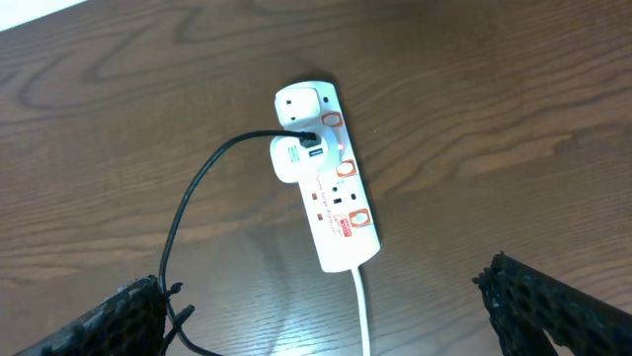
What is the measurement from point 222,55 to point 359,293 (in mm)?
325

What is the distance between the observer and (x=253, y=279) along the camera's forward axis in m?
0.373

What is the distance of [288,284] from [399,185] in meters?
0.168

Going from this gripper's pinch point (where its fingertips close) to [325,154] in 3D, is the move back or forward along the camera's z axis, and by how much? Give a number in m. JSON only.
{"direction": "forward", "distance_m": 0.216}

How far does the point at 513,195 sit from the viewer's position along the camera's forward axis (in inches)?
13.46

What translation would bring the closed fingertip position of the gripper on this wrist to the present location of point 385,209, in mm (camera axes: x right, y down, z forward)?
(81, 1, 264)

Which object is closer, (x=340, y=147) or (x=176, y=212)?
(x=340, y=147)

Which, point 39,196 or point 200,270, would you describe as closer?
point 200,270

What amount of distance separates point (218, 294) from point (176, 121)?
0.217m

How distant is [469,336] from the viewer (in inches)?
13.24

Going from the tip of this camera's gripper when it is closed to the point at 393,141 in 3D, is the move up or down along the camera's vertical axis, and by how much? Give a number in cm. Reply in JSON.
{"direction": "up", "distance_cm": 7.4}

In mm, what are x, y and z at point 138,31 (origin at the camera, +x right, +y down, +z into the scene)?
(-228, -190, 415)

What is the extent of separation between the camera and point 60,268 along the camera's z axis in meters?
0.408

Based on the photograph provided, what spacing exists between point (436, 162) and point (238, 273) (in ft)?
0.853

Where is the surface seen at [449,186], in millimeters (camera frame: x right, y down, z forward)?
(150, 11, 351)

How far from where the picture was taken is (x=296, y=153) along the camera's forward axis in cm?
31.4

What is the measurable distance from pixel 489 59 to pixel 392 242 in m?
0.230

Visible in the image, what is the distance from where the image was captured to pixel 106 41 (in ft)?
1.381

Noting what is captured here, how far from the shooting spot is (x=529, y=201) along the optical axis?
1.113 ft

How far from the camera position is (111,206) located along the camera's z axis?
1.326ft

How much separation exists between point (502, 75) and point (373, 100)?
0.467ft

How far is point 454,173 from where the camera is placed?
35.2 cm

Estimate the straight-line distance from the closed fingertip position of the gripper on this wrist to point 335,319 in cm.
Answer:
29.1

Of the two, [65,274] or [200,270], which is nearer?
[200,270]

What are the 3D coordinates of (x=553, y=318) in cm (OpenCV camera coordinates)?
(5.1, 3.0, 6.7)
